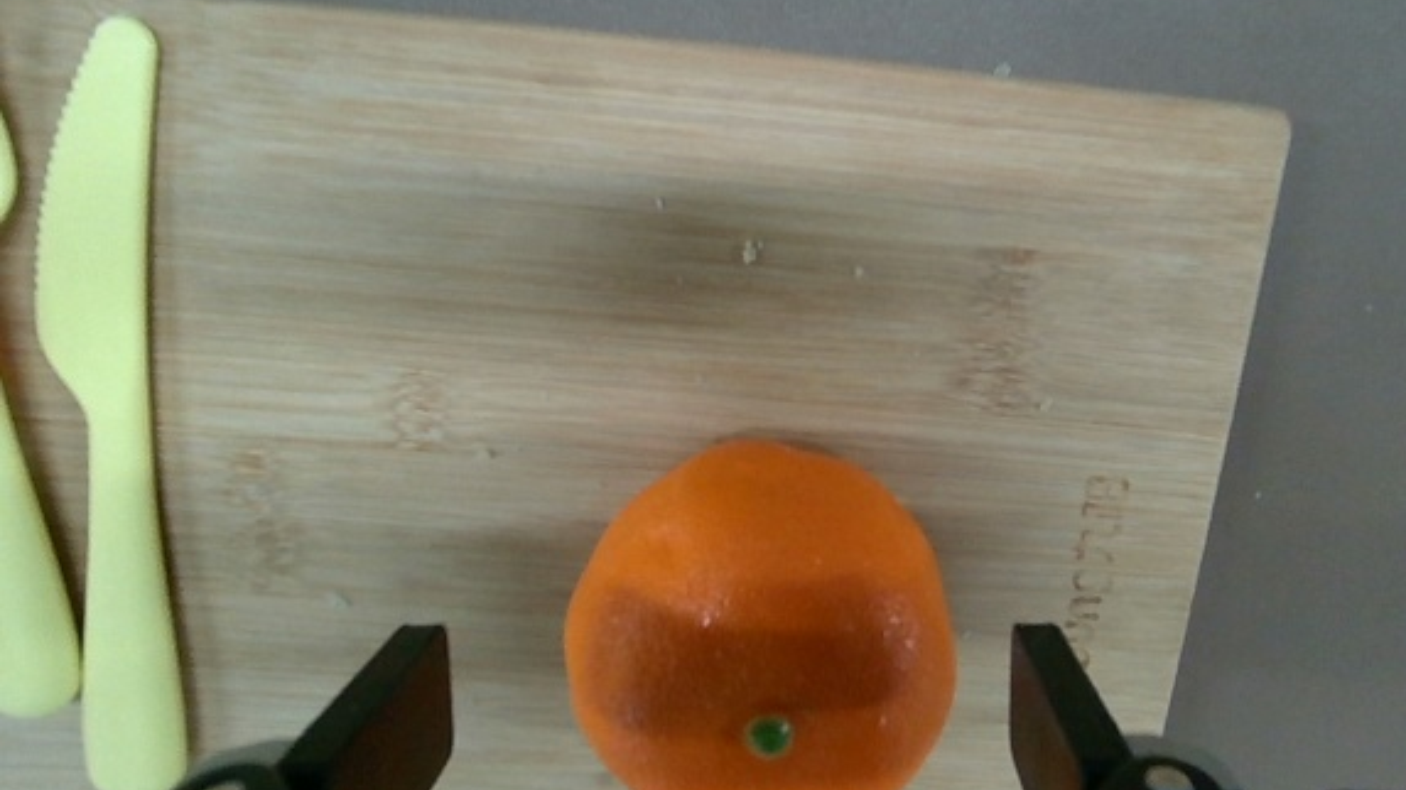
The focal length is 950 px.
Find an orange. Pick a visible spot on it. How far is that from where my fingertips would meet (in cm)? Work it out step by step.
Where the fingertips would meet: at (733, 644), depth ≈ 16.4 cm
Orange: at (761, 636), depth ≈ 16.0 cm
Forward = object depth - fingertip depth = 16.0 - 16.4 = -0.4 cm
Right of the fingertips ≈ 0.5 cm
Down from the fingertips ≈ -0.3 cm
Distance = √(forward² + right² + down²) = √((-0.4)² + 0.5² + (-0.3)²) = 0.7 cm
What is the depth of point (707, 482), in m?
0.177
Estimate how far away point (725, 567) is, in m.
0.165
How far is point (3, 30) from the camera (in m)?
0.183
